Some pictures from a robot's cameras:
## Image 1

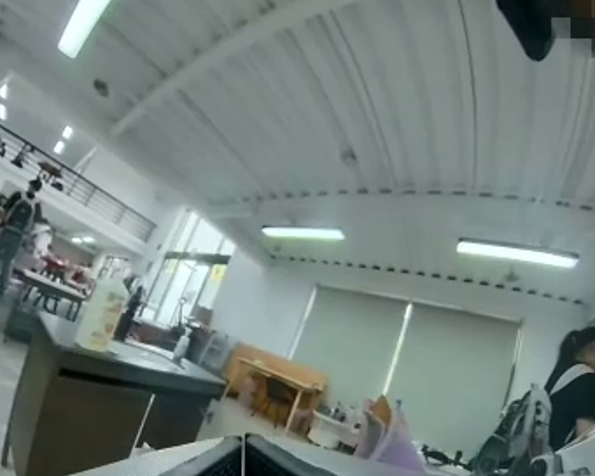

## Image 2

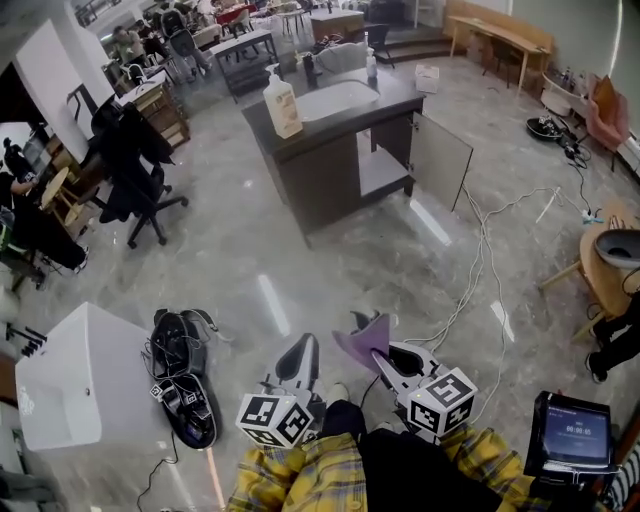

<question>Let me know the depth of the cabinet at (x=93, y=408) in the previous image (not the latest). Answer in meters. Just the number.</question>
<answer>0.56</answer>
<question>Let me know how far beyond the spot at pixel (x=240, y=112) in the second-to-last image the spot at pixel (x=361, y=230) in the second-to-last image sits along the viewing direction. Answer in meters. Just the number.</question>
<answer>1.21</answer>
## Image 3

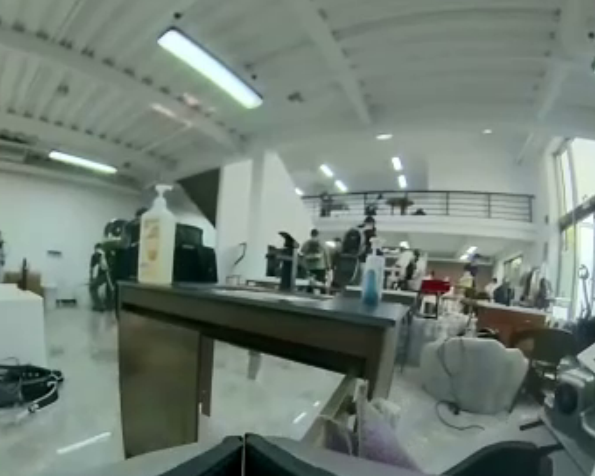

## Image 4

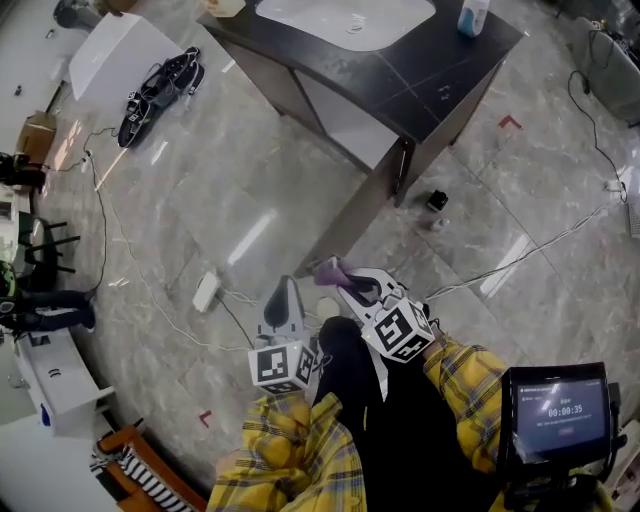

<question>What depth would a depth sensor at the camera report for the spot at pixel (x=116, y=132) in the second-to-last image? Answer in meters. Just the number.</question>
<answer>3.56</answer>
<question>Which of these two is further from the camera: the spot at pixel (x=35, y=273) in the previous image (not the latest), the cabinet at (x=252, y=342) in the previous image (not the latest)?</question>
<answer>spot at pixel (x=35, y=273) in the previous image (not the latest)</answer>
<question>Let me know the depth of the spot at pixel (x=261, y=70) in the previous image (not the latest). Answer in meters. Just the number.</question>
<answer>2.69</answer>
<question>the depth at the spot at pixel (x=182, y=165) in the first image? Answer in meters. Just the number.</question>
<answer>3.54</answer>
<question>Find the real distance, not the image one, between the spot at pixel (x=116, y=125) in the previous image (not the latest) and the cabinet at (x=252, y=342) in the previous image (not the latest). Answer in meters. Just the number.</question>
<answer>4.29</answer>
